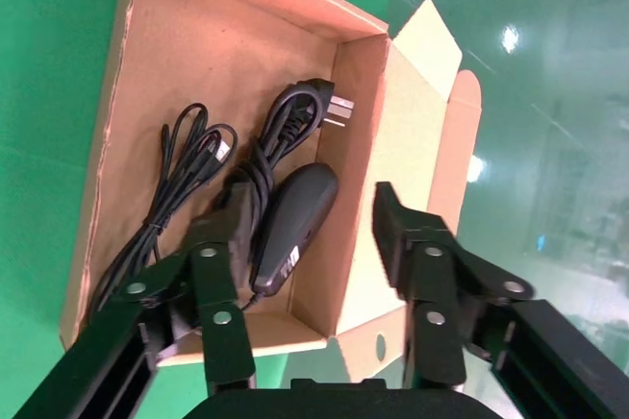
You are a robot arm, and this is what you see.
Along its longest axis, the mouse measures 0.096 metres.
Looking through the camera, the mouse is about 0.277 metres away.
